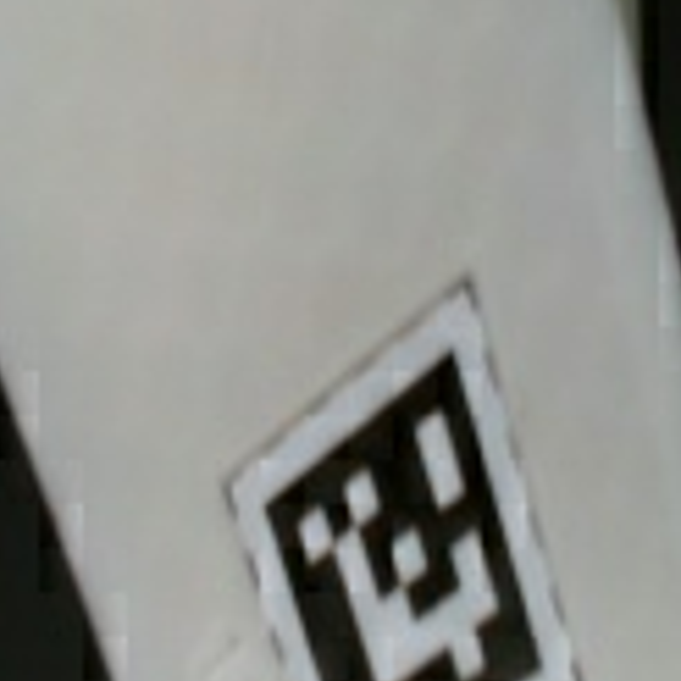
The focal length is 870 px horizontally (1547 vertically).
Query: Can you estimate how far the point at (x=323, y=257) is from the point at (x=296, y=346), in millimeters?
Result: 6 mm
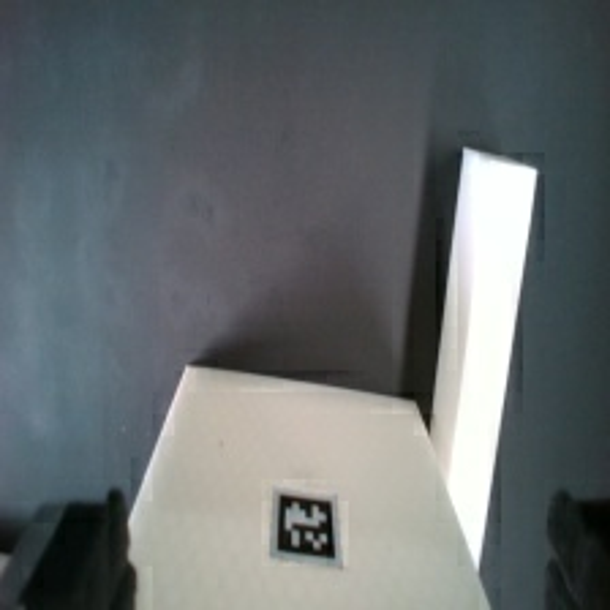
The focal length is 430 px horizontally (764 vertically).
Query: Can you estimate how far the point at (x=181, y=232) is from the point at (x=159, y=388)?
1) 25 mm
2) 48 mm
Result: 2
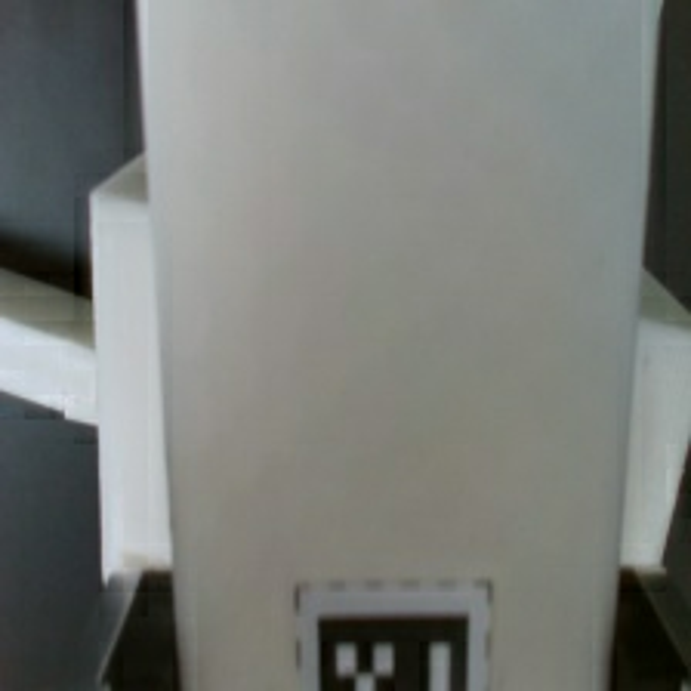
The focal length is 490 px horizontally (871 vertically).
Query: Can you estimate how far the point at (x=84, y=464) is from the point at (x=44, y=544)?
1) 40 mm
2) 178 mm
3) 85 mm
Result: 1
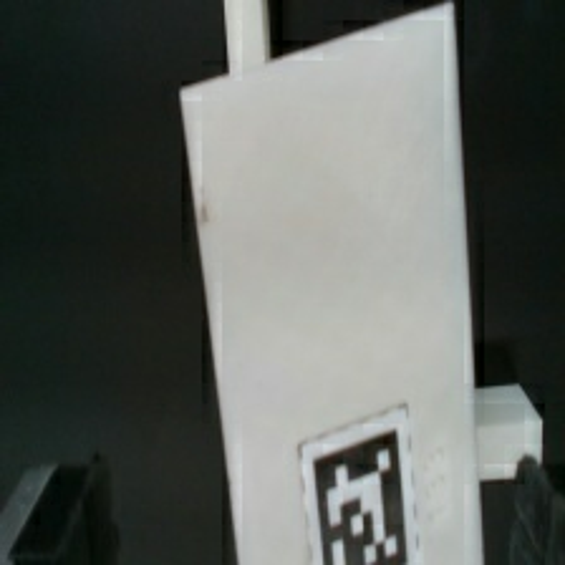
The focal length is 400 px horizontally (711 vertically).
Query: Can you estimate how far the point at (x=308, y=437) is from the point at (x=109, y=137)?
1) 222 mm
2) 480 mm
3) 151 mm
4) 327 mm
Result: 1
